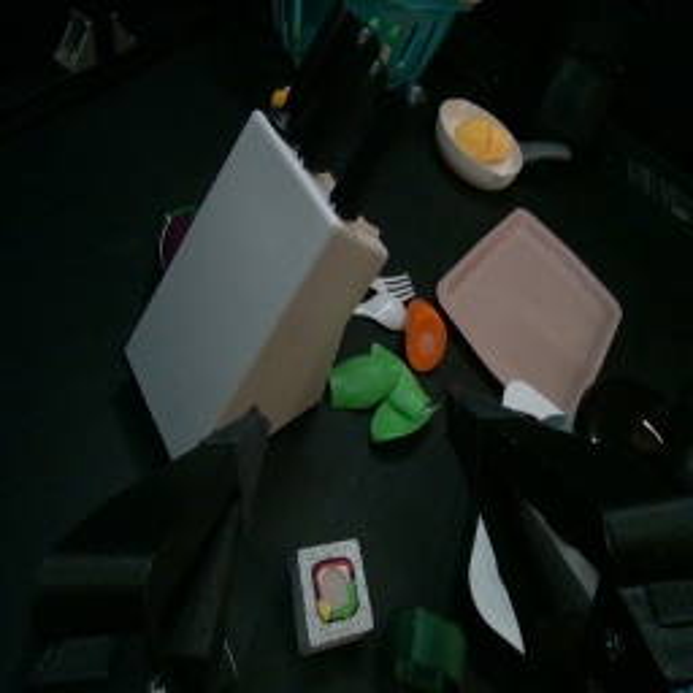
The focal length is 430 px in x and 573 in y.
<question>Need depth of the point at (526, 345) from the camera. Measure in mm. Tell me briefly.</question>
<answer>Around 459 mm.</answer>
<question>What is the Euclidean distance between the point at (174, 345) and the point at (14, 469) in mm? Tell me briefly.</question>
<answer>116 mm or so.</answer>
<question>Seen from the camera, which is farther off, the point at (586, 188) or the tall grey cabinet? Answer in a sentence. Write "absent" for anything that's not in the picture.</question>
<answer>absent</answer>
